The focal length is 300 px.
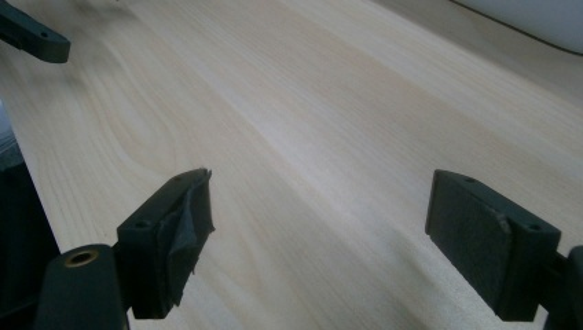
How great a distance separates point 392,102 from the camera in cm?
15.9

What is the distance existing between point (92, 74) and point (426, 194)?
22.2 centimetres

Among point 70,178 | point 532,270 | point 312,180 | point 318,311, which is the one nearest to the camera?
point 532,270

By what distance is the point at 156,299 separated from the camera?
6.5 centimetres

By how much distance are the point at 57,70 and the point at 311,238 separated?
0.713ft

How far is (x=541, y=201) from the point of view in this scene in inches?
4.92

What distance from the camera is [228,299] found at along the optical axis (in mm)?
124

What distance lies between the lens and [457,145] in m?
0.142

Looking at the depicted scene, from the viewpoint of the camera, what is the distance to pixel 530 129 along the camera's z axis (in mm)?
141

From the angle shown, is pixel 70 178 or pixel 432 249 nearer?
pixel 432 249

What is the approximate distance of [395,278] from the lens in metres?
0.119

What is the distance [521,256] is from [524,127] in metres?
0.109

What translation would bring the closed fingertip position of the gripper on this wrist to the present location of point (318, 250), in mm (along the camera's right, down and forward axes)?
(3, 30, 16)

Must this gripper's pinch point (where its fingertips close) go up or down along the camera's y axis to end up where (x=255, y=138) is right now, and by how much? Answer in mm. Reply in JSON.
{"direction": "up", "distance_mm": 21}

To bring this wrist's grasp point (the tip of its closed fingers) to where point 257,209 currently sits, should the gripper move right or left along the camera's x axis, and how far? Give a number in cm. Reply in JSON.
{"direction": "left", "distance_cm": 2.4}

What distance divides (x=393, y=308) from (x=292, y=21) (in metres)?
0.180

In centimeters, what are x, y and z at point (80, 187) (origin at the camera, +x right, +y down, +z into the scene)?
(-11.4, 1.2, 16.1)

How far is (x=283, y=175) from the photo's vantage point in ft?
0.484

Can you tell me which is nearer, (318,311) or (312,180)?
(318,311)

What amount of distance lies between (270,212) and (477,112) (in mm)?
115

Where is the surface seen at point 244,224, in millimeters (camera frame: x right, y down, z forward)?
(-22, 28, 138)

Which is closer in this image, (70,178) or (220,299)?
(220,299)

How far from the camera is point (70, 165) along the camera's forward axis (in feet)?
0.555

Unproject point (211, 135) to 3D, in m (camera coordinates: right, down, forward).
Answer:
(-0.044, -0.016, 0.166)

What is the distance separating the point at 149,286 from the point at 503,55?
0.198 meters

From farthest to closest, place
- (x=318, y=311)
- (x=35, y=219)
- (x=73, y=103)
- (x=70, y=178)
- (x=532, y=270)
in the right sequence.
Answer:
(x=35, y=219)
(x=73, y=103)
(x=70, y=178)
(x=318, y=311)
(x=532, y=270)

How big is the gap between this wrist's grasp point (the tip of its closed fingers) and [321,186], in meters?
0.031
